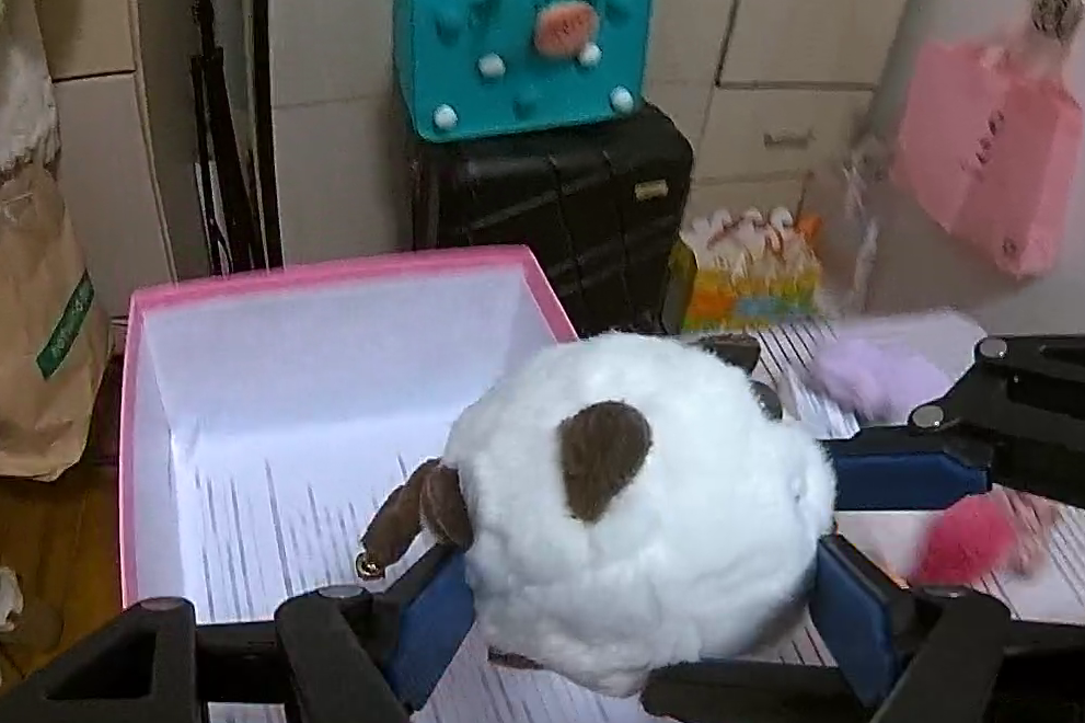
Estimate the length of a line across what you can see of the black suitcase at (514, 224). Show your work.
True span ≈ 36.3 cm
Opposite edges: (412, 229), (683, 216)
Apparent span = √((683 - 412)² + (229 - 216)²) = 271 px
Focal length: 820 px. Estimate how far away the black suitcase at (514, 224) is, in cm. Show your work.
Distance from the camera = focal length × true span / apparent span = 820 × 36.3 / 271 = 109.8 cm
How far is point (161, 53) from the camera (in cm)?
99.7
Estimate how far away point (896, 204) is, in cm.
137.5
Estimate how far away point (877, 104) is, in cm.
139.6
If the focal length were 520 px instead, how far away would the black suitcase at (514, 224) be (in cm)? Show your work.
Distance from the camera = focal length × true span / apparent span = 520 × 36.3 / 271 = 69.7 cm
